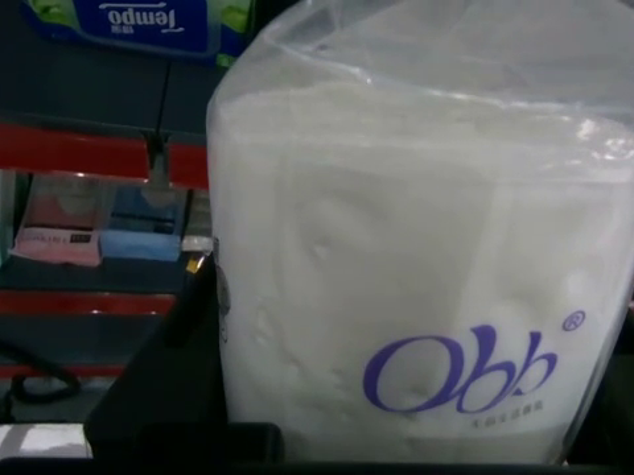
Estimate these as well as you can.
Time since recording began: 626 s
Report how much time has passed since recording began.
626 seconds

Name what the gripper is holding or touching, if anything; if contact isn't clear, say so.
Seemingly the white plastic-wrapped pack, though contact isn't clear

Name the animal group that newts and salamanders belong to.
Amphibians

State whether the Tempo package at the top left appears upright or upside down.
The Tempo package appears upside down.

What's the range from the camera to the red-edged shelf at (38, 143)?
around 353 mm

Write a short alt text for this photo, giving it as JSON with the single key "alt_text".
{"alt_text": "A white pack in clear plastic with purple Obb lettering, close to the camera in front of dark shelves with red edges"}

